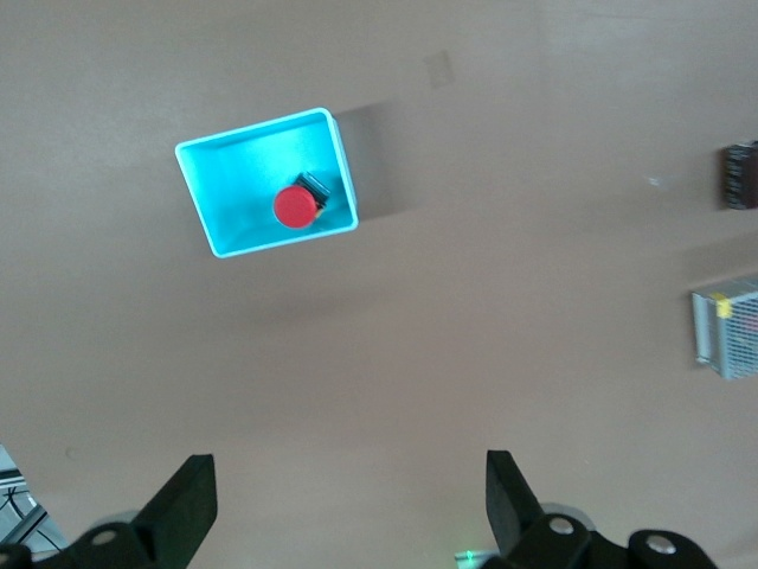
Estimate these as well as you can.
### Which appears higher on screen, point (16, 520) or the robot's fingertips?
the robot's fingertips

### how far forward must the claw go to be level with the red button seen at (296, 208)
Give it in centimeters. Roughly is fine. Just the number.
26

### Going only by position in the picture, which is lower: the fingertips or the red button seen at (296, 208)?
the fingertips

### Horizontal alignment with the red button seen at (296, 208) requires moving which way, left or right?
left

